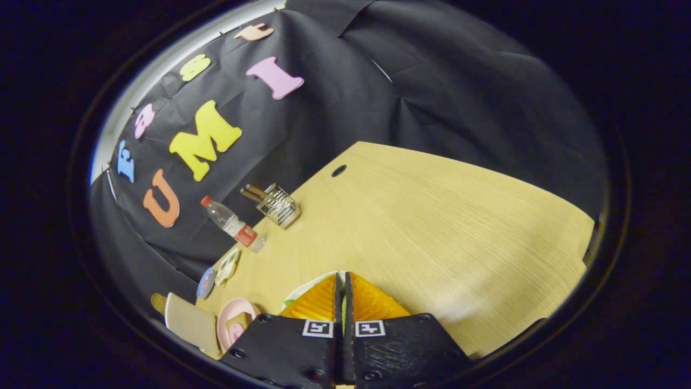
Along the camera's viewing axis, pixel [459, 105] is 18.0 inches out.
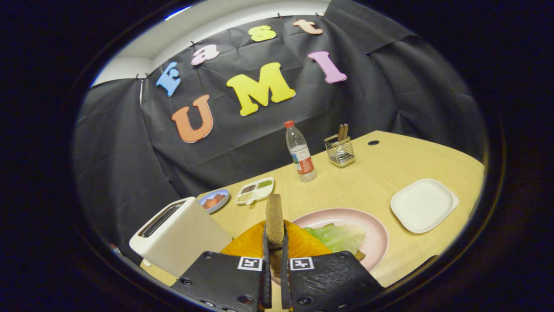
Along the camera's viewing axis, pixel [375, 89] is 27.0 inches out.
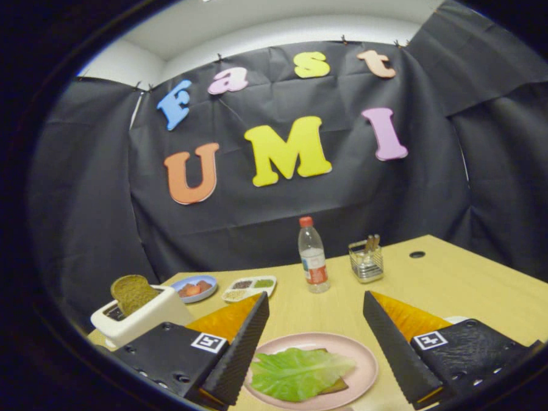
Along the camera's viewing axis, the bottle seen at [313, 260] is 18.2 inches out.
